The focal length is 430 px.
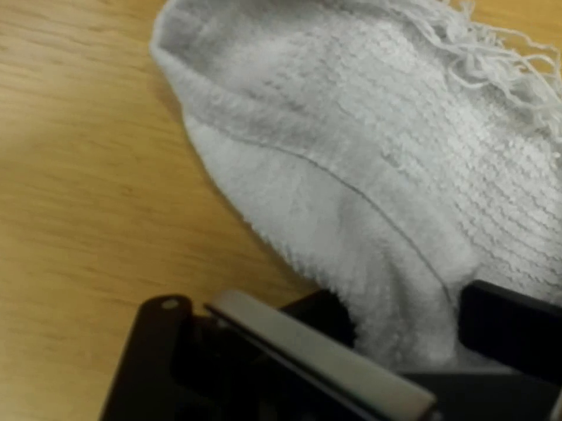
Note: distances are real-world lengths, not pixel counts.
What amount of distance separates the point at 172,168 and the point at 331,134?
2.05 inches

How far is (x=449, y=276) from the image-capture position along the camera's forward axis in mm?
130

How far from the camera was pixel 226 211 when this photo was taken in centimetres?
14.1

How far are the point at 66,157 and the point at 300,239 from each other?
0.260ft

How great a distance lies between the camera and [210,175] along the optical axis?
0.461 feet

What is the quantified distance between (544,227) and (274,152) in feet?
0.292

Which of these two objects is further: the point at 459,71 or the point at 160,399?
the point at 459,71

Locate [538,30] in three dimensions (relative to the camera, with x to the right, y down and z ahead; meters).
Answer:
(0.083, -0.058, 0.132)

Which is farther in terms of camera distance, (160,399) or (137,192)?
(137,192)

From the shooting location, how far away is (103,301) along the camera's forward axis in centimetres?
14.5

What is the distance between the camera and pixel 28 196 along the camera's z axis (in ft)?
0.474

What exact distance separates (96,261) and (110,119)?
4.6cm

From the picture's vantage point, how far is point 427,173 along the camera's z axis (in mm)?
132

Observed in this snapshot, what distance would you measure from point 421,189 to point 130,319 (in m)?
0.103

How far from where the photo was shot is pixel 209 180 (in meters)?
0.141

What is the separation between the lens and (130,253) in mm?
144

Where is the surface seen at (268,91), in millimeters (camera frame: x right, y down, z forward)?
(-4, -37, 135)

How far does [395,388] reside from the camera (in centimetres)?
7.5

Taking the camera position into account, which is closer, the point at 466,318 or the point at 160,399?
the point at 160,399

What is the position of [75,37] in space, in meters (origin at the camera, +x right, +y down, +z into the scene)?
(-0.064, -0.055, 0.142)

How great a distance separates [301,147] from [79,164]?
71mm
